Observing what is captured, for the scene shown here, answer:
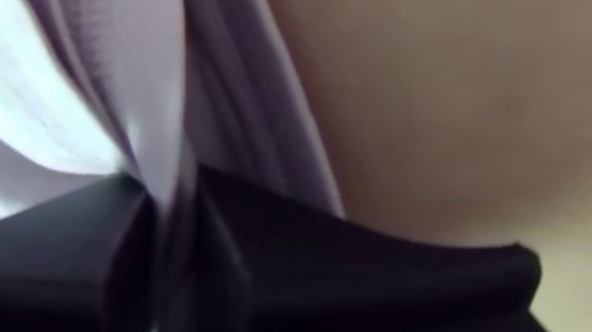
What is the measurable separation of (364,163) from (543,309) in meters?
0.05

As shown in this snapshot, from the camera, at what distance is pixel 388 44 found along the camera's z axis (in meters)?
0.09

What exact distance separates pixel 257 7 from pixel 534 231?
0.07m

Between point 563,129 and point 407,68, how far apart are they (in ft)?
0.10

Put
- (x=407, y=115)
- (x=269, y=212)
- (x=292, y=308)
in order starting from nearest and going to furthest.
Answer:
(x=292, y=308) → (x=269, y=212) → (x=407, y=115)

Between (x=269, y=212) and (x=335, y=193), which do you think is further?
(x=335, y=193)

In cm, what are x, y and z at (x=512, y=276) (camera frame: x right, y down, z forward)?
(2.3, 1.3, 4.9)

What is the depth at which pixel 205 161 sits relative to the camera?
95mm

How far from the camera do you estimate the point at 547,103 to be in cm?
7.7

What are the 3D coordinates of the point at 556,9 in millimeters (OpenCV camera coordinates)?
(44, -22, 71)

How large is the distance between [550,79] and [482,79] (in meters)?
0.01

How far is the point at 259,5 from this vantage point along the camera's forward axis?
0.302 ft

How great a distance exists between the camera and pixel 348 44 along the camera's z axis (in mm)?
95

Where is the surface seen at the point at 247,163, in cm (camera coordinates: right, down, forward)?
(-0.9, -0.1, 9.7)

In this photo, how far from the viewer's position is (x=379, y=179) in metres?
0.10

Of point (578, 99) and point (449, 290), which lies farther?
point (578, 99)

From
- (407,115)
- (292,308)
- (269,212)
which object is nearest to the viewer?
(292,308)

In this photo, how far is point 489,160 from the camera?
86 millimetres

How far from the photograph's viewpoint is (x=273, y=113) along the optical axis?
0.10 metres

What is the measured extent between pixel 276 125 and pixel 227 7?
2.5 cm

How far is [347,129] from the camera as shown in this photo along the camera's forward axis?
0.329ft

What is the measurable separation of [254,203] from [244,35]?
3.6 centimetres

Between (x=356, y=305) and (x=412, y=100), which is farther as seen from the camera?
(x=412, y=100)
